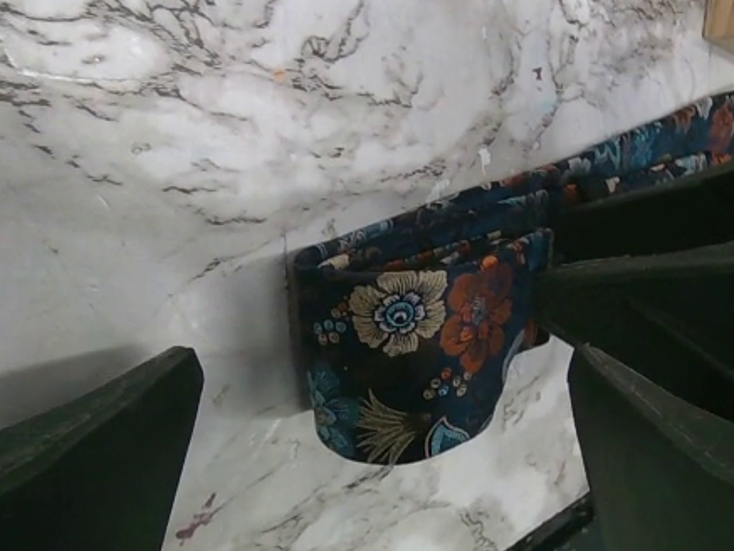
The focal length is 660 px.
depth of the surface at 474,22	9 inches
the surface at 622,71 vs the surface at 333,367 nearer camera	the surface at 333,367
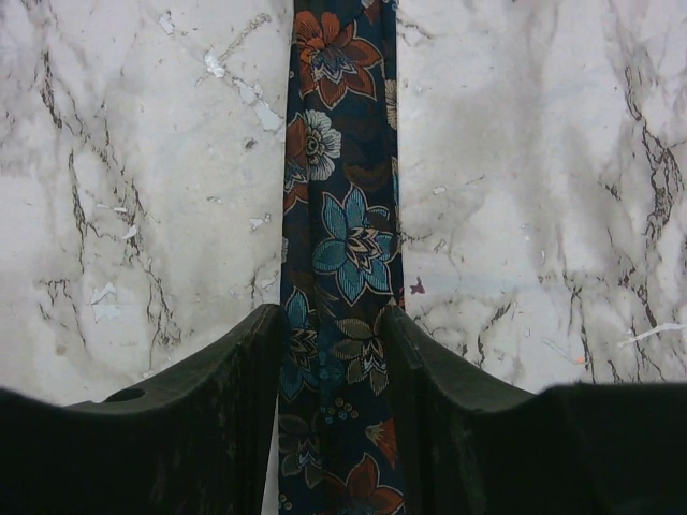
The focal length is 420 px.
depth of the surface at 141,119	6 inches
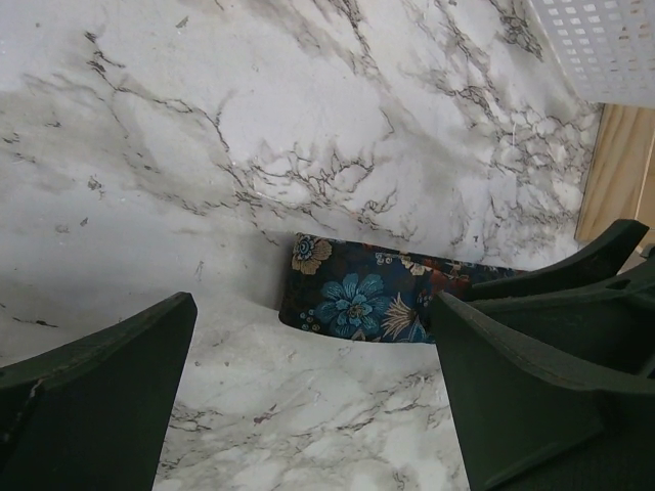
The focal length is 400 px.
depth of the surface at 351,78	9 inches
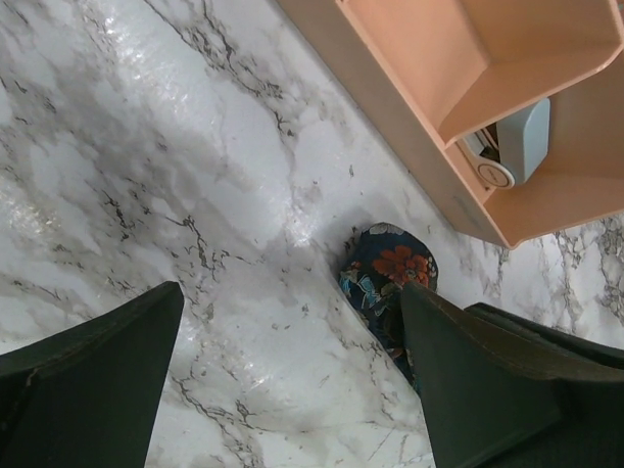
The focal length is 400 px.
depth of the surface at 36,11	6 inches
